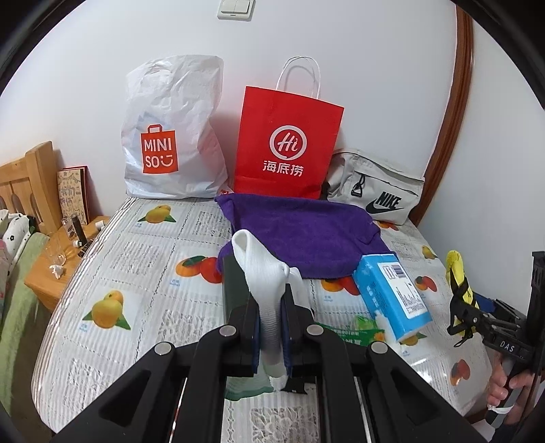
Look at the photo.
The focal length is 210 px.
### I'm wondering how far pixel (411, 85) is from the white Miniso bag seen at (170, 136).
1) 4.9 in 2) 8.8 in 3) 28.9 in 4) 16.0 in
3)

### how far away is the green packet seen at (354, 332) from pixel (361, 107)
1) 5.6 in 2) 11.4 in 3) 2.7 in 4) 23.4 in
4)

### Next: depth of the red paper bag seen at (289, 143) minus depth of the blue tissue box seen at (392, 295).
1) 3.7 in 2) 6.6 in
2)

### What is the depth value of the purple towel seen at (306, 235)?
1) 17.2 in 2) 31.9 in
1)

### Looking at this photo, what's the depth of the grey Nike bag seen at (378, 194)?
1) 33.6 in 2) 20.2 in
2)

